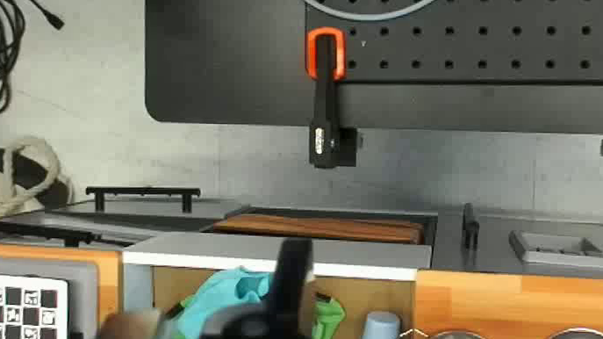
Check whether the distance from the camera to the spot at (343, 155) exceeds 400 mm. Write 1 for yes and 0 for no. 1
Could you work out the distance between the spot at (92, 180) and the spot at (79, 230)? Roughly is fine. 599 mm
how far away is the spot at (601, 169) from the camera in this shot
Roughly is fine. 1110 mm
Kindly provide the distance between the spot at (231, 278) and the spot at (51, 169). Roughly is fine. 821 mm
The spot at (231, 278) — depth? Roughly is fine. 743 mm
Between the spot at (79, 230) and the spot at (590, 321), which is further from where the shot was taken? the spot at (79, 230)
